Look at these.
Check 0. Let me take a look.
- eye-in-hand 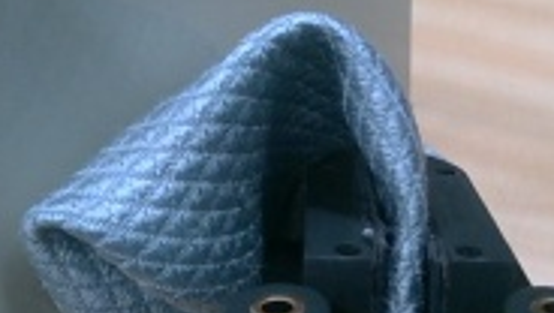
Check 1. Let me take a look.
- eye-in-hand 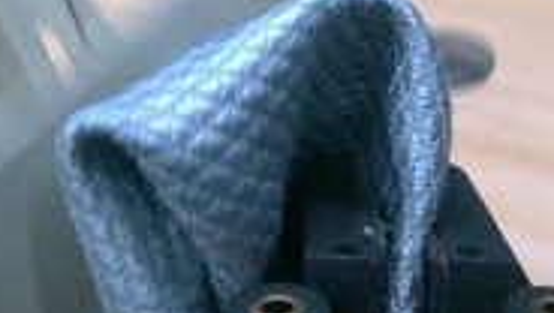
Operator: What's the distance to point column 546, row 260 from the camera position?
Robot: Around 24.0 centimeters.
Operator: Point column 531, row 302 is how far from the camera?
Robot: Around 7.0 centimeters.
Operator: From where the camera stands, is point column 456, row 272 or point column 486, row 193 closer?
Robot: Point column 456, row 272.
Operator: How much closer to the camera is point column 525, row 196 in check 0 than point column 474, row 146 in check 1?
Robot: 7.2 centimeters.
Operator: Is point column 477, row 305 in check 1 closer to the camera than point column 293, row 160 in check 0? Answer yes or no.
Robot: Yes.
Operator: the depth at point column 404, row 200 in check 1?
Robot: Around 8.6 centimeters.
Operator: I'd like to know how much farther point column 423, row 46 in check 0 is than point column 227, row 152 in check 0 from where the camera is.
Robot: Around 18.0 centimeters.
